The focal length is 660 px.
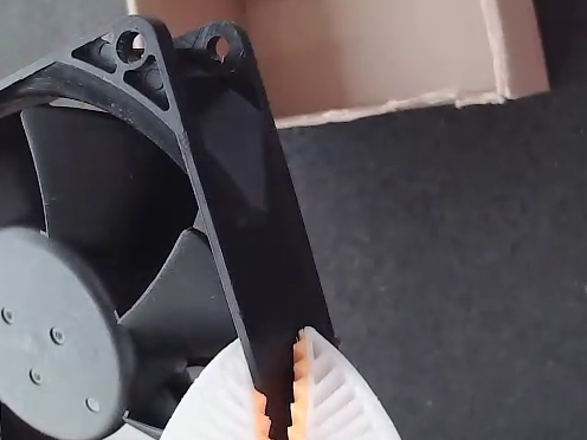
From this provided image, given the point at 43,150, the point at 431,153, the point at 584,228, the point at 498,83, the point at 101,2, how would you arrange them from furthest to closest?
the point at 101,2 → the point at 431,153 → the point at 584,228 → the point at 498,83 → the point at 43,150

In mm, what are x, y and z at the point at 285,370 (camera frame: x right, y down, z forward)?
(-2, 32, 135)

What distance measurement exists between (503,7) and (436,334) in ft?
0.624

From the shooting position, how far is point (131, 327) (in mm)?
152

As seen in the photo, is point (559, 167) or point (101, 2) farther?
point (101, 2)

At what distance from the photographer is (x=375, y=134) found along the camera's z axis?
1.119 feet

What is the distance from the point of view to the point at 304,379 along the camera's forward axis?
130 millimetres

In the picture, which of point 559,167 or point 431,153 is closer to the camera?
point 559,167

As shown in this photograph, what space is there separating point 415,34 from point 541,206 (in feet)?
0.346

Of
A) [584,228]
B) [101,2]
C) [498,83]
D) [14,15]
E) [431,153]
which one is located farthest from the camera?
[14,15]

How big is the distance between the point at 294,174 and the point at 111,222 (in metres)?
0.223

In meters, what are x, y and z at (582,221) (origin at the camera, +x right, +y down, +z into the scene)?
(0.142, 0.000, 0.290)

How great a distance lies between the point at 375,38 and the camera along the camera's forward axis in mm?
323

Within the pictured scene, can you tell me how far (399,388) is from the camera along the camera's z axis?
0.365m

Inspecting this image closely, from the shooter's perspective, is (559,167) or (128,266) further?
(559,167)

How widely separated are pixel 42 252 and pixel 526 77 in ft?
0.623

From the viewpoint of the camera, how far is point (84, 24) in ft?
1.446

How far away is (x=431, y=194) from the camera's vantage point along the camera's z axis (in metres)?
0.332

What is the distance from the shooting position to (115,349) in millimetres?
150

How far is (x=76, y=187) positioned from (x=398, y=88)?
0.209m

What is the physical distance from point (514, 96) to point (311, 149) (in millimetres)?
161

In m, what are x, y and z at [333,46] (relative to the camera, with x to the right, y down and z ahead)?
(0.021, -0.093, 0.337)

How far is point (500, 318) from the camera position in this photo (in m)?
0.324
